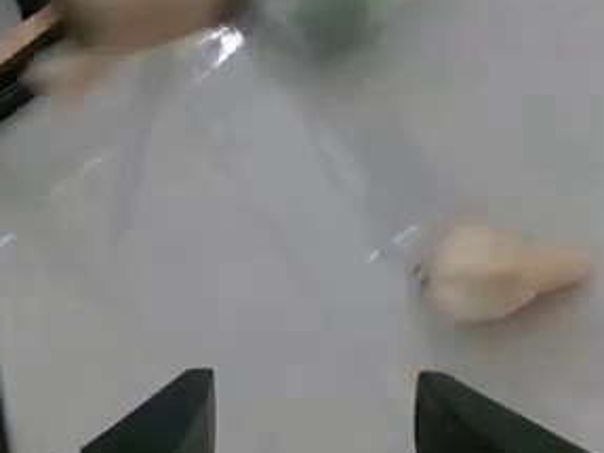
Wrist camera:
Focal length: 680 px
What is the distance between the camera and the spot at pixel (41,184) (millimeters)? No need to be exact.

511 mm or so.

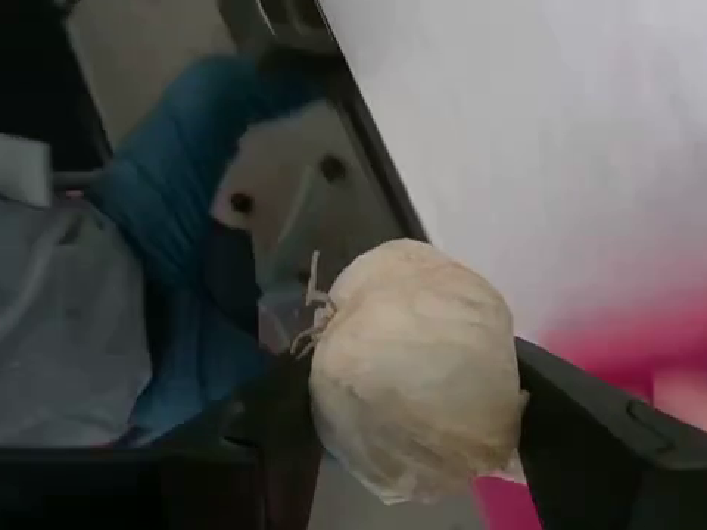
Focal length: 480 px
What is the distance between the camera and the spot at pixel (449,206) (millimeters)? No need to be exact.

225 mm or so.

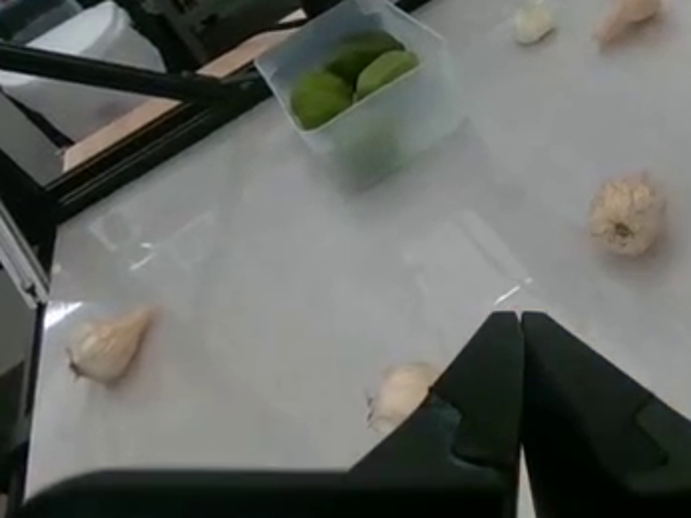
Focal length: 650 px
What is the distance between the camera and the spot at pixel (367,130) (millimeters)? No need to be exact.

461 mm or so.

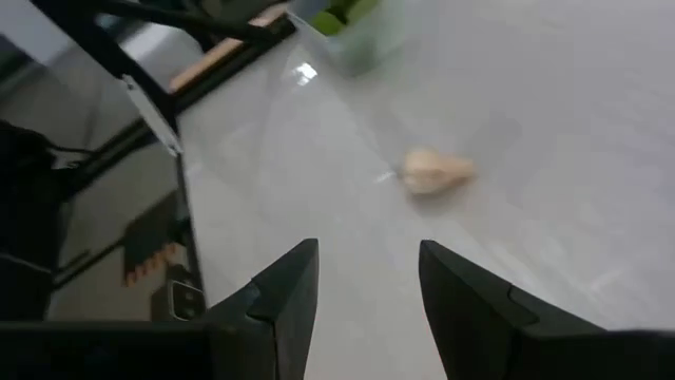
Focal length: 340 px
What is the distance between the camera and the spot at pixel (271,129) (millimeters)? No need to be exact.

470 mm or so.

